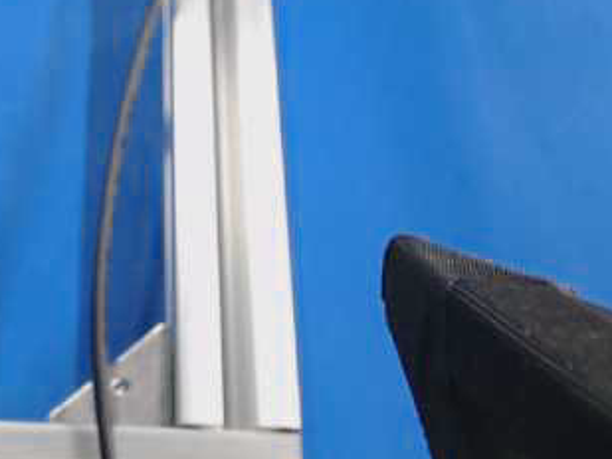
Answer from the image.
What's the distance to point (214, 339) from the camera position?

I'd say 29.4 cm.

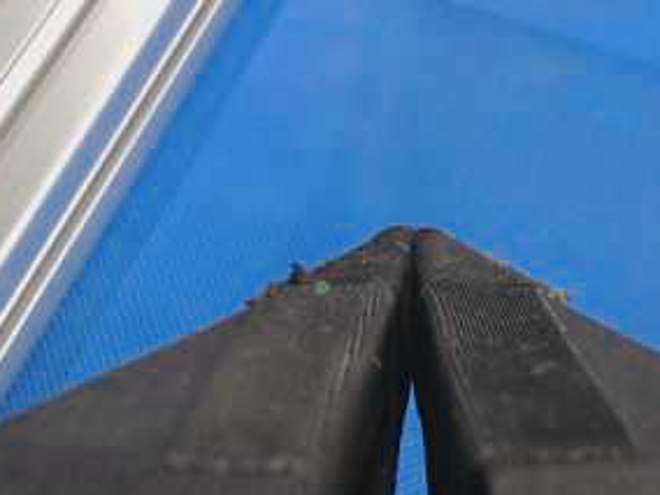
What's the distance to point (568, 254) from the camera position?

I'd say 26.6 cm.

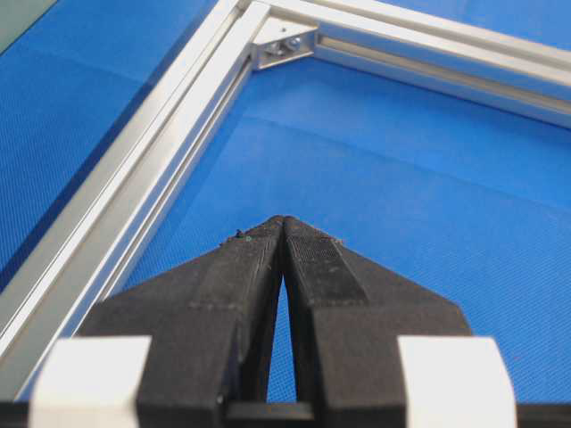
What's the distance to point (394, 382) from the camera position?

I'd say 6.3 cm.

